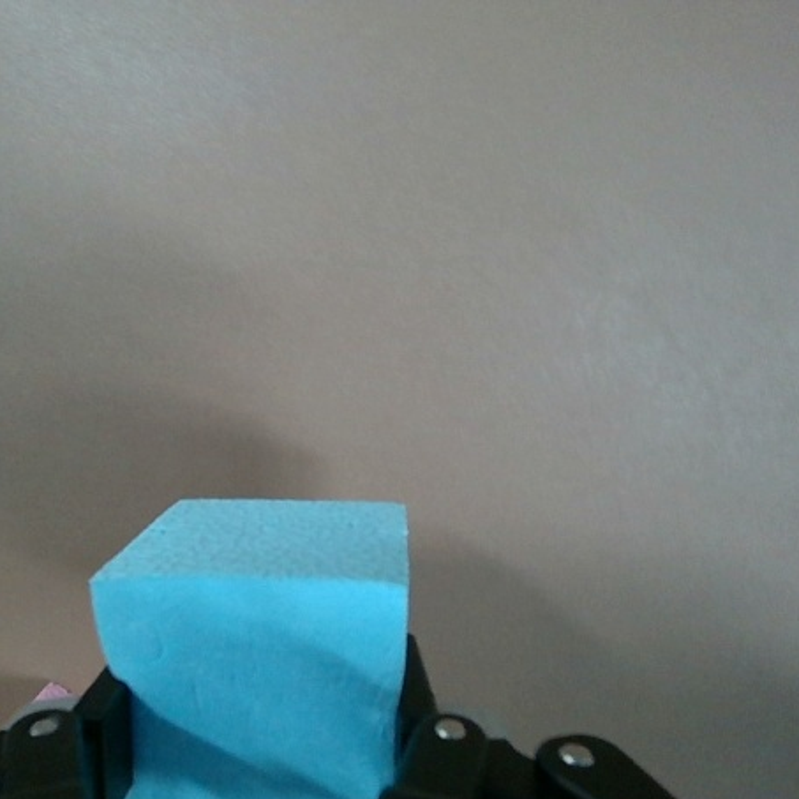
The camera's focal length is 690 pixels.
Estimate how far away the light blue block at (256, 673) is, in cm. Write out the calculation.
Real span: about 5.5 cm
Edge pixels: (115, 673), (401, 673)
Span in the image = 401 - 115 = 286 px
Distance = focal length * real span / span in the image = 690 * 5.5 / 286 = 13.3 cm
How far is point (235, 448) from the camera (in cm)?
24.1
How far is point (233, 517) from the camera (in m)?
0.162
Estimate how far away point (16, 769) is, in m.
0.101
